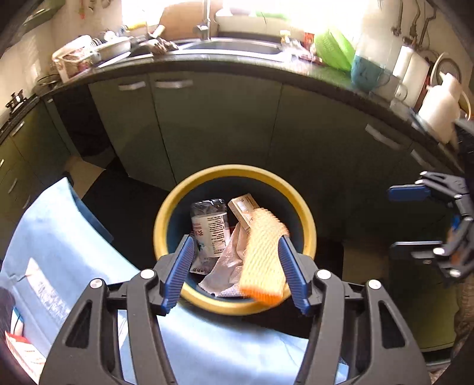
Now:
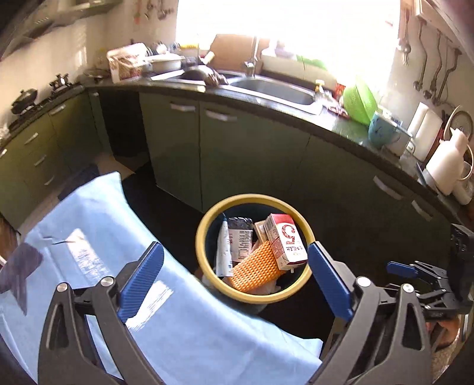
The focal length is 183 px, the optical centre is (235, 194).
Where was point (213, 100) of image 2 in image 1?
[162, 69]
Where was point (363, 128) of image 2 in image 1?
[343, 74]
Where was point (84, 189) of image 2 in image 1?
[32, 209]
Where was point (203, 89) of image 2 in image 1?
[151, 60]
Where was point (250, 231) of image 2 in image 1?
[222, 215]
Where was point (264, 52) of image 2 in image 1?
[218, 13]
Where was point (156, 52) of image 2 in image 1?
[104, 41]
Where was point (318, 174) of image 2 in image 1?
[299, 129]
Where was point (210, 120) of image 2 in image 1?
[163, 91]
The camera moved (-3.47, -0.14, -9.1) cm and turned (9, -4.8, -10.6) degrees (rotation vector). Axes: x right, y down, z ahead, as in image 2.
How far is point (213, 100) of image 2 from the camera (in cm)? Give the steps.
Match in image 1: (162, 69)
Lens distortion: too large to triangulate
Depth ≈ 56.0 cm
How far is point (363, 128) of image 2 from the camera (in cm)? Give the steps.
Match in image 1: (343, 74)
Lens distortion: too large to triangulate
Depth ≈ 51.2 cm
